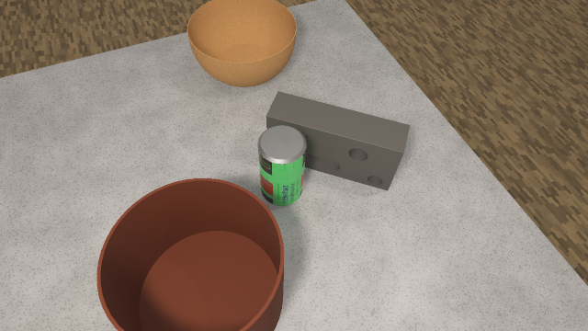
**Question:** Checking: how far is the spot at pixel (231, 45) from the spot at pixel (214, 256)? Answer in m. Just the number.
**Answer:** 0.451

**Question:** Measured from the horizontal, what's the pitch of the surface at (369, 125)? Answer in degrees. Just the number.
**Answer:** 0

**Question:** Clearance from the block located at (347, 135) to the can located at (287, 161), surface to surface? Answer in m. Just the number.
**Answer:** 0.019

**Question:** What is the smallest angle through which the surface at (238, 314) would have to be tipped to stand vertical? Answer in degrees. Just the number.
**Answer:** 90

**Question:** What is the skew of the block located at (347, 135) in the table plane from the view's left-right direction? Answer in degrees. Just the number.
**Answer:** 18

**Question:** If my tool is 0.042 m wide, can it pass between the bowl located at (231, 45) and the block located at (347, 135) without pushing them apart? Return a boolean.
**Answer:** true

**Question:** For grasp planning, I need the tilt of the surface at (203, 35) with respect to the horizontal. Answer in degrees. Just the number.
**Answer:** 69

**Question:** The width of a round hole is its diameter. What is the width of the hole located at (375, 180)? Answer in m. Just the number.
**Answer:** 0.024

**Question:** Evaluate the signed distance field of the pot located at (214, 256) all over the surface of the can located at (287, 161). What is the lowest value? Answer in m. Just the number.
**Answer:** 0.063

